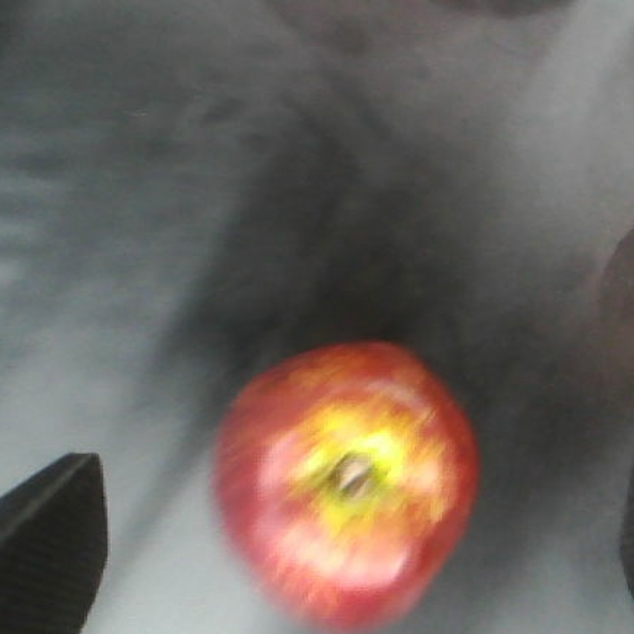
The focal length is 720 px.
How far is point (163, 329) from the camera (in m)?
0.248
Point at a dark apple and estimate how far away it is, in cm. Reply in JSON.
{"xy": [346, 471], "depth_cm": 17.2}
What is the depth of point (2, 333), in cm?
24.4
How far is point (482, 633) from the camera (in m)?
0.233
